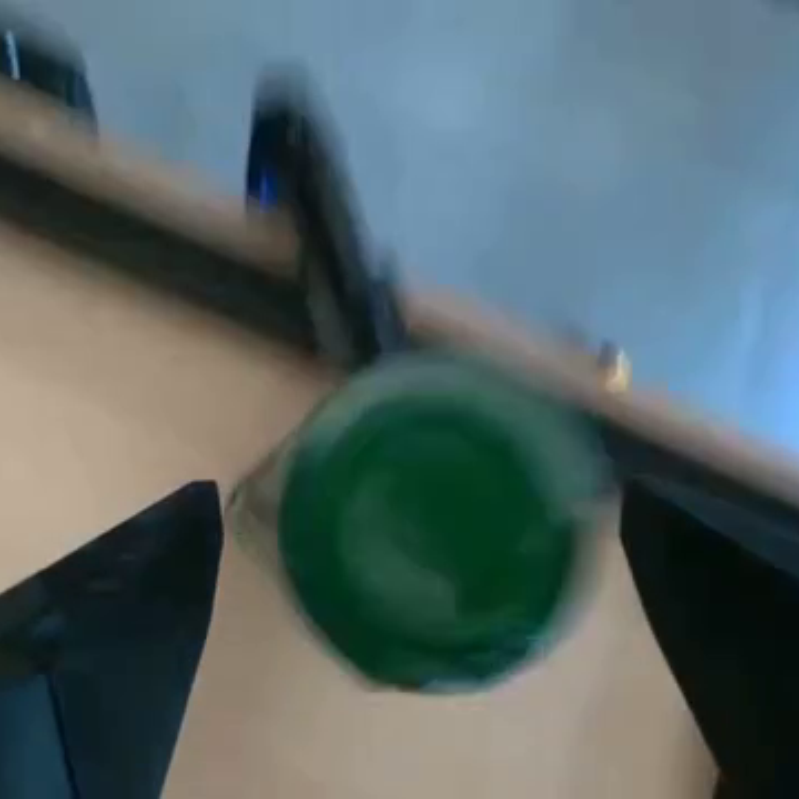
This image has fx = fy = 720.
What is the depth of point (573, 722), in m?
0.205
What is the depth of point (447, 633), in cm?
9.4
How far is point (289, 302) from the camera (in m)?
0.204
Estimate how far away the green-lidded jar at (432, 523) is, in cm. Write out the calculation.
Real size ≈ 4.2 cm
Edges: (280, 482), (582, 564)
Size in the image = √((582 − 280)² + (564 − 482)²) = 313 px
Distance = focal length × real size / size in the image = 720 × 4.2 / 313 = 9.7 cm
